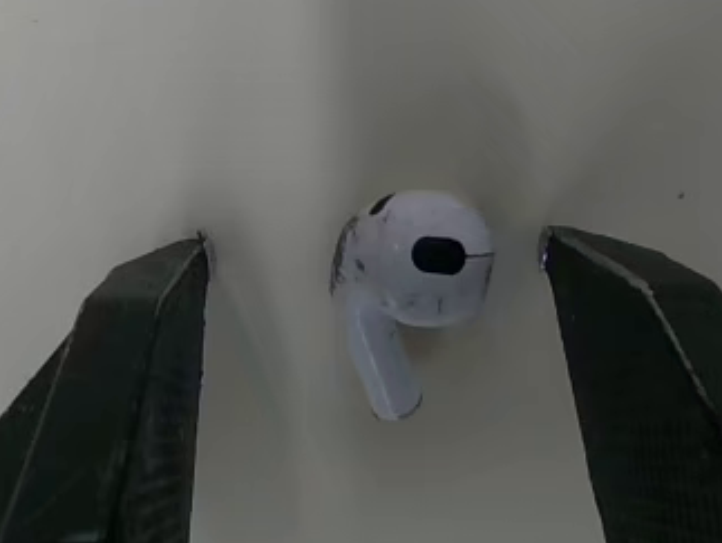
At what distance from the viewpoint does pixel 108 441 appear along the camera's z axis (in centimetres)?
6.6

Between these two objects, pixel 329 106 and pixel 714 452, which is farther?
pixel 329 106

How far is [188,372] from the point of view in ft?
0.29

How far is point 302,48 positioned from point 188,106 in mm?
14

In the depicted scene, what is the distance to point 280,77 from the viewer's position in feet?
0.31

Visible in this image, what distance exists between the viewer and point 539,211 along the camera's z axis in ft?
0.34

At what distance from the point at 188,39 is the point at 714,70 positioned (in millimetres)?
59

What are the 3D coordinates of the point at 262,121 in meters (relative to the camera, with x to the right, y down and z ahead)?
(-0.011, -0.017, 0.096)

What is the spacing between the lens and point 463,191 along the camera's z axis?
0.332 feet

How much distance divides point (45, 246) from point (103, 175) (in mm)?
11

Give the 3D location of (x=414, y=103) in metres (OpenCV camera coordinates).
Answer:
(0.006, -0.019, 0.097)

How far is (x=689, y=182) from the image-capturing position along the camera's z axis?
0.10 meters

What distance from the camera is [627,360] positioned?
8.2 cm

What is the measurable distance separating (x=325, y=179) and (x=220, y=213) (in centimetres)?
1.3

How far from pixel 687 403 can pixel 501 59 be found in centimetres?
4.3

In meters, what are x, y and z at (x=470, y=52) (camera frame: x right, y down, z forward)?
(0.012, -0.024, 0.095)

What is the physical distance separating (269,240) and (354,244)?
1.1cm

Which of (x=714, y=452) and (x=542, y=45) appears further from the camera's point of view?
(x=542, y=45)

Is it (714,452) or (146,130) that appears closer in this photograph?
(714,452)

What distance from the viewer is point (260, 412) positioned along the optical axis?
109 mm

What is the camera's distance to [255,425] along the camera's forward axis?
4.32 inches
